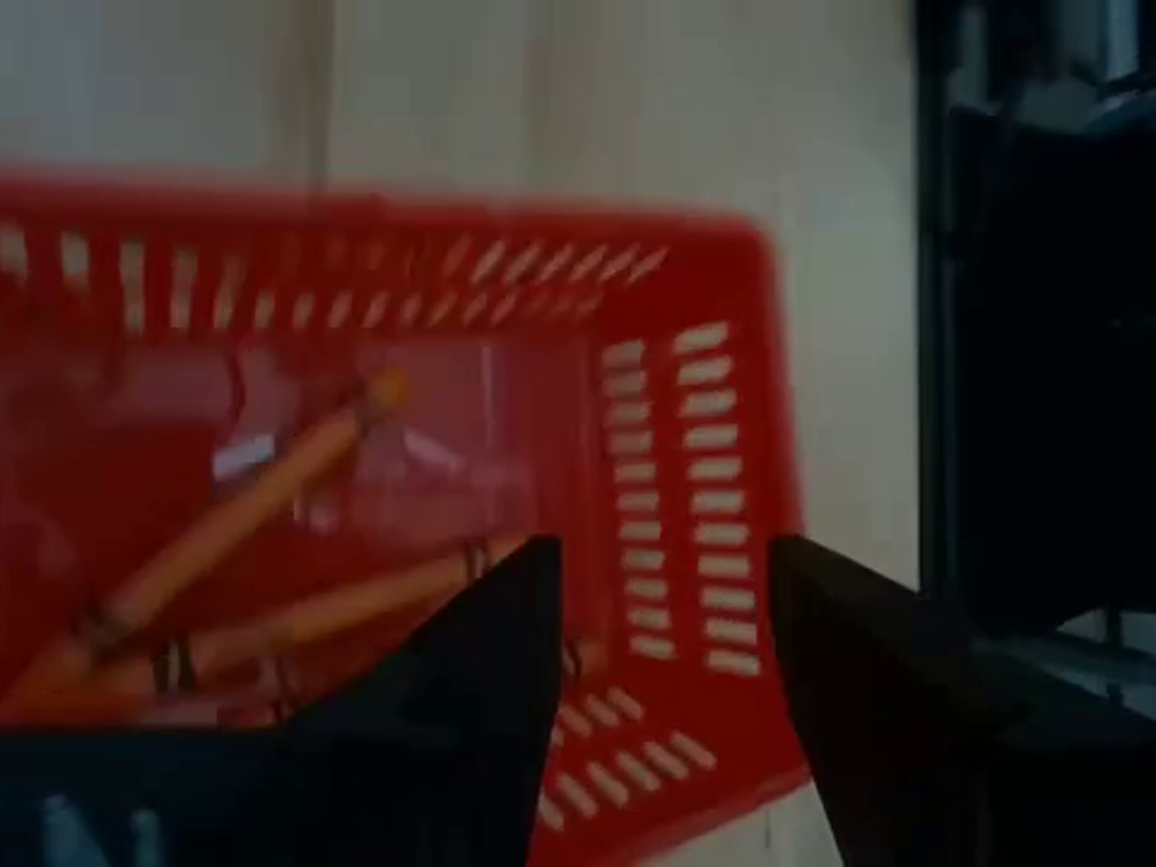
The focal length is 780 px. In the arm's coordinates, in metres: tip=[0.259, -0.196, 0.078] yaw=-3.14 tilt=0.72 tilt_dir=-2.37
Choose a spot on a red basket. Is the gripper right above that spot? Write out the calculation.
Red basket: at (97, 333)
Spot straight below the gripper: (460, 563)
Gap right in the picture ≈ -0.074 m
Gap up in the picture ≈ 0.043 m
Picture right, in the arm's axes = (cos(yaw), sin(yaw)) = (cos(-3.14), sin(-3.14)) = (-1.000, -0.002)
Picture up, in the arm's axes = (-sin(yaw), cos(yaw)) = (0.002, -1.000)
Move = gap right × picture right + gap up × picture up = -0.074 × (-1.000, -0.002) + 0.043 × (0.002, -1.000) = (0.074, -0.043) m
Goal = tip + move = (0.259, -0.196) + (0.074, -0.043) = (0.333, -0.239) m
Length of the move = √(0.074² + (-0.043)²) = 0.086 m
Lined up (within 0.02 m)? 0.086 ≥ 0.02, so no
